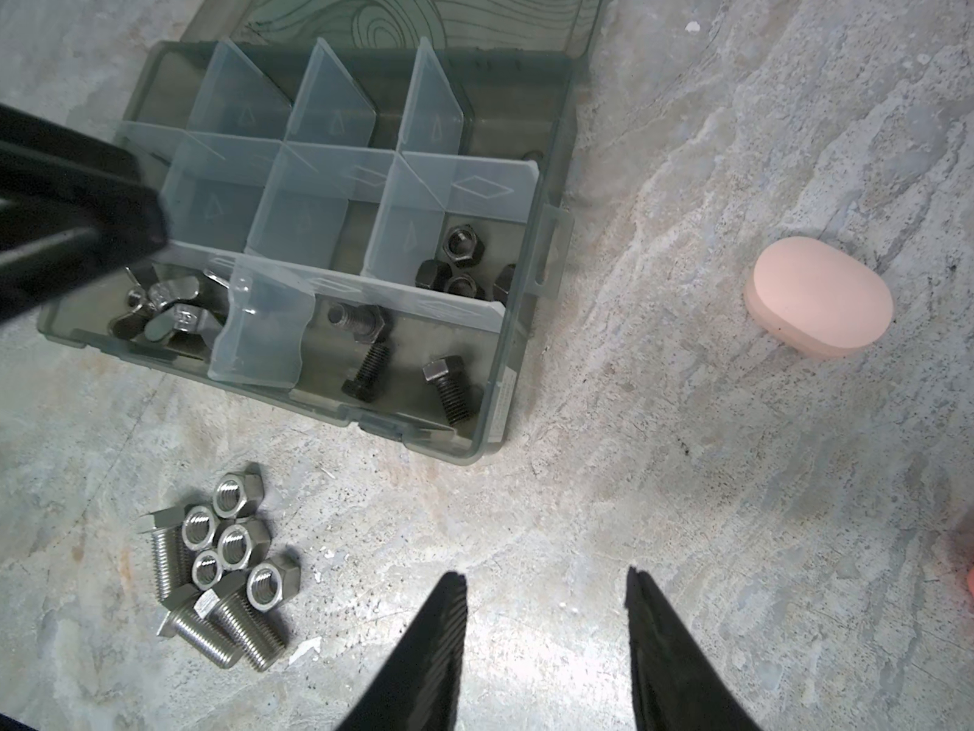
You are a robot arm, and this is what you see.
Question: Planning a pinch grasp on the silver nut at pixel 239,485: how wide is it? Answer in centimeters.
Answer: 2.9 centimeters.

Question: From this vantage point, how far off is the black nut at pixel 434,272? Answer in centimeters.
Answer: 23.1 centimeters.

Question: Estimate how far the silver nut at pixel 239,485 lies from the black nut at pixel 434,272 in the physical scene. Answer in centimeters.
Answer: 16.5 centimeters.

